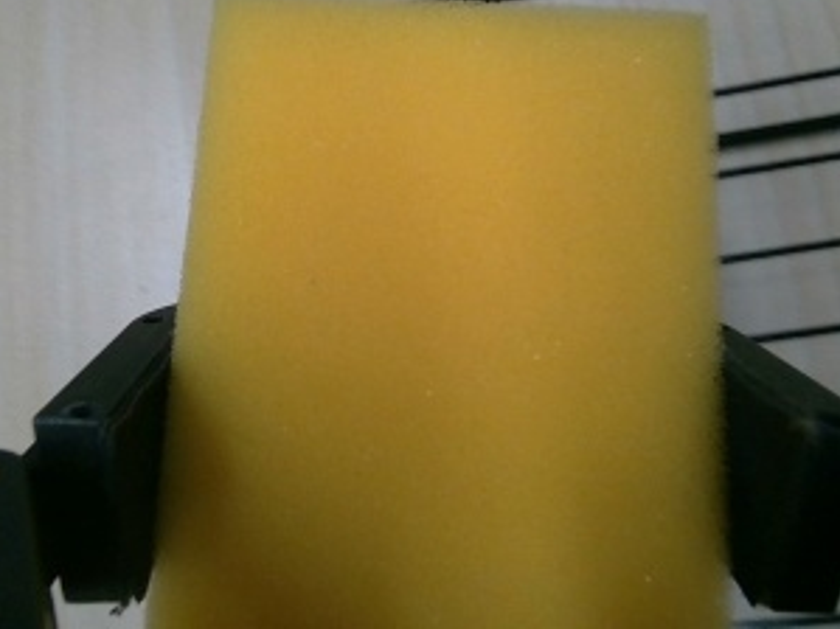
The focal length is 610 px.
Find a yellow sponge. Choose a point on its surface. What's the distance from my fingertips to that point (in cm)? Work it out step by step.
Where the fingertips would meet: at (409, 327), depth ≈ 11.2 cm
Yellow sponge: at (442, 467), depth ≈ 6.5 cm
Ahead = object depth − fingertip depth = 6.5 − 11.2 = -4.7 cm
Right of the fingertips ≈ 0.0 cm
Down from the fingertips ≈ 1.2 cm
Total distance = √(ahead² + right² + down²) = √((-4.7)² + 0.0² + 1.2²) = 4.9 cm
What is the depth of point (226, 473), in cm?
6.5
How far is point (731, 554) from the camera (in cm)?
6.8
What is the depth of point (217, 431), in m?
0.066
